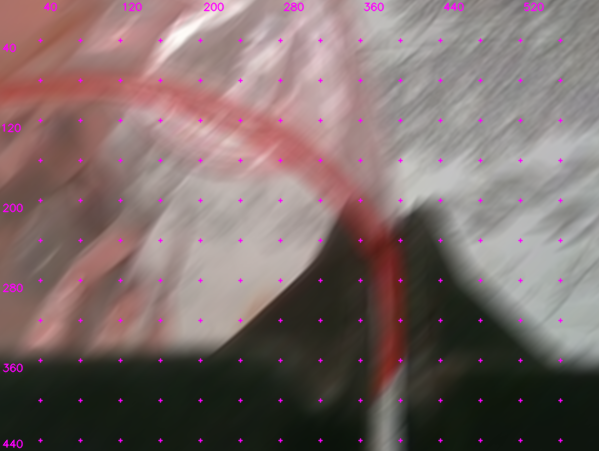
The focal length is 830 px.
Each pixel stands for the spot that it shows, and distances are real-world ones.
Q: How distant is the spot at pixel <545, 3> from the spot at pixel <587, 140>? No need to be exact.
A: ~53 millimetres
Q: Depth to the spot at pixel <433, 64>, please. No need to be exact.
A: ~273 millimetres
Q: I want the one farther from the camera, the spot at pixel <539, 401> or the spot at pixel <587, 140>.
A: the spot at pixel <587, 140>
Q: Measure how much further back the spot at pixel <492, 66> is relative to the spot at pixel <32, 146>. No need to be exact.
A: ~113 millimetres
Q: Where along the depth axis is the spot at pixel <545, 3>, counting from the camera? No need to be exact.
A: ~255 millimetres
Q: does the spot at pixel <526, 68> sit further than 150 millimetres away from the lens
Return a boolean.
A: true
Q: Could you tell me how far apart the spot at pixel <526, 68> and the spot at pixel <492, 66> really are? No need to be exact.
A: ~11 millimetres
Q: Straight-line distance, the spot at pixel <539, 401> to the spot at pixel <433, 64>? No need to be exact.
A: ~249 millimetres
